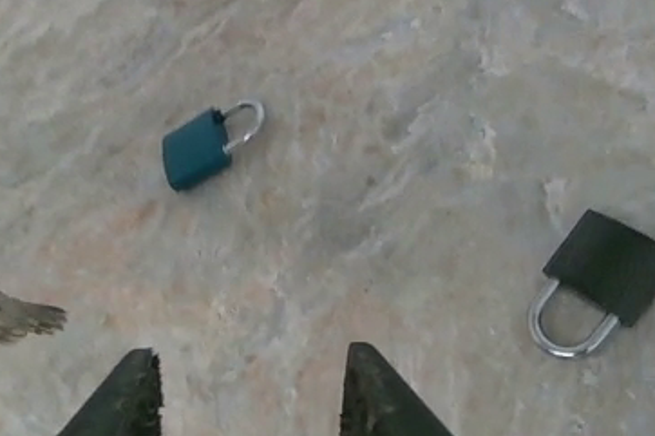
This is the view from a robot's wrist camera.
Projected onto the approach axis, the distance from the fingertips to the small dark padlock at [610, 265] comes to 12.0 cm.
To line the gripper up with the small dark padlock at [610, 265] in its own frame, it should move 12.0 cm to the right and 7.0 cm down.
